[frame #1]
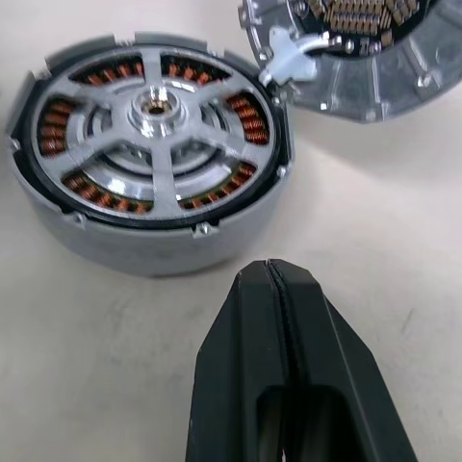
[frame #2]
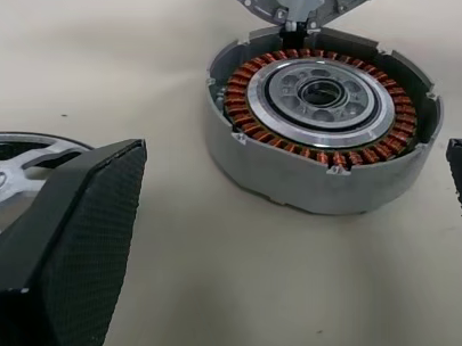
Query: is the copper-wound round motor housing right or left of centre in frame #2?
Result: Right.
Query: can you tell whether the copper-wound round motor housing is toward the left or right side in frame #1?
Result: Left.
